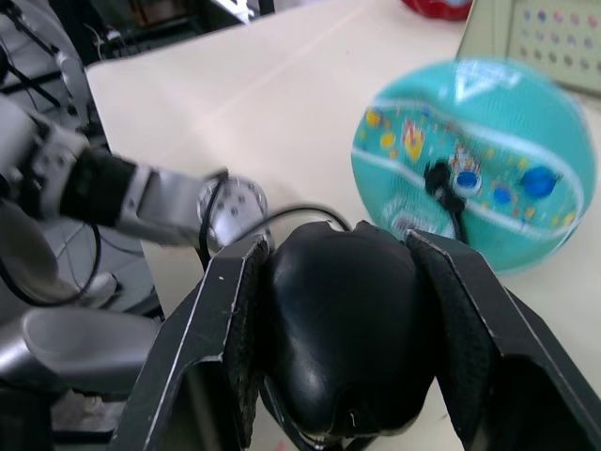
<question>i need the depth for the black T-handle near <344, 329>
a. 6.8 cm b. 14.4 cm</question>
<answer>a</answer>
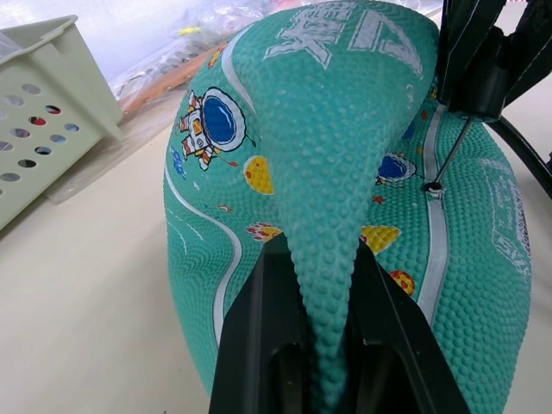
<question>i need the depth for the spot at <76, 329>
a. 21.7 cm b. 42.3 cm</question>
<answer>a</answer>
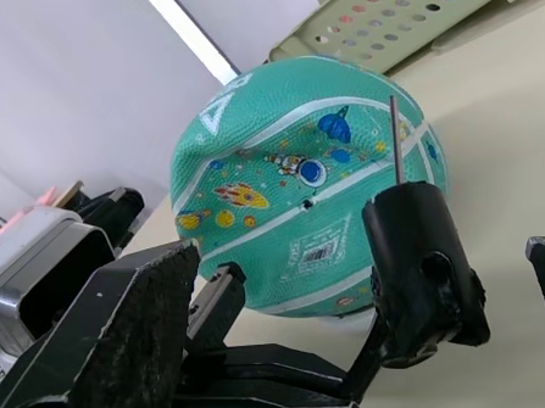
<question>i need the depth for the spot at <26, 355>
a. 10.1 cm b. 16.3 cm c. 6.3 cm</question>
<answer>c</answer>
